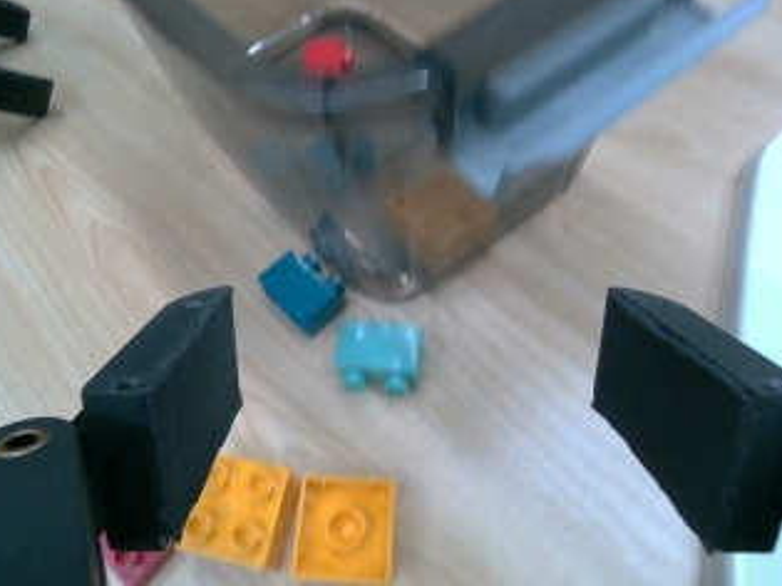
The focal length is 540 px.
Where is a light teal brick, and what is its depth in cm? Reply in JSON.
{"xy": [381, 353], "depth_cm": 20.1}
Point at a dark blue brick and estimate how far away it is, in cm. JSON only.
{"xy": [301, 289], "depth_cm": 21.9}
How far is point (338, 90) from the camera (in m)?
0.11
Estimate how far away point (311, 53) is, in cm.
26.1
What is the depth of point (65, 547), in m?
0.05
